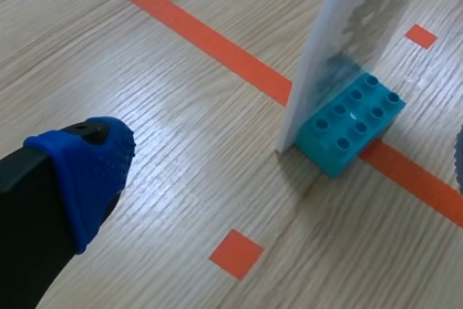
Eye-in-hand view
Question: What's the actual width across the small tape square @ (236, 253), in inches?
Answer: Something like 0.8 in.

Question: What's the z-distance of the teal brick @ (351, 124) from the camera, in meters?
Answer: Estimated at 0.248 m.

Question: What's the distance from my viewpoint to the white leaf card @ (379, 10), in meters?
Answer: 0.202 m or so.

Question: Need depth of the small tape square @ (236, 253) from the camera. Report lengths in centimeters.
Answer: 22.0 cm.

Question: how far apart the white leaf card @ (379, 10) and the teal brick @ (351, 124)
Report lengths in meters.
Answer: approx 0.070 m

